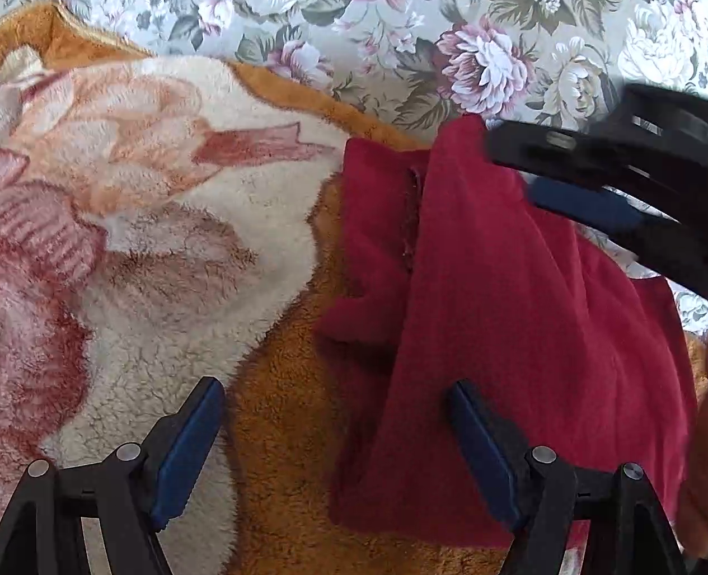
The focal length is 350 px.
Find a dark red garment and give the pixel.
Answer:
[518, 325]

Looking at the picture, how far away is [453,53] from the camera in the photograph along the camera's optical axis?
21.7 cm

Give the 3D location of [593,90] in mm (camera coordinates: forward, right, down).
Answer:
(213, 214, -176)

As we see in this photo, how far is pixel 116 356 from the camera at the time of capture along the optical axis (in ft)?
0.34

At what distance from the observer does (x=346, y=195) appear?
187 millimetres

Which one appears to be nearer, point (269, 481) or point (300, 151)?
point (269, 481)

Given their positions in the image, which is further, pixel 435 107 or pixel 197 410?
pixel 435 107

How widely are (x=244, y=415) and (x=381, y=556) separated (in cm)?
7.8

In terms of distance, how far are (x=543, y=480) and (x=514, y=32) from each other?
0.30 m

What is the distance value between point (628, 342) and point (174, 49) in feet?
1.52

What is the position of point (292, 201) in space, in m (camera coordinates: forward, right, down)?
(0.176, -0.032, -0.046)

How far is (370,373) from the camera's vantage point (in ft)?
0.46

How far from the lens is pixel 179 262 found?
0.13 metres

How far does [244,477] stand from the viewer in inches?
4.06

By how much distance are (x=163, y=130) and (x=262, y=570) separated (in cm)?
22.5

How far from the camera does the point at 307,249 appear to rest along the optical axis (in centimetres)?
16.4

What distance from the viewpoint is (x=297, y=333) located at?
0.460 feet

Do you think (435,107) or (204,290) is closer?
(204,290)
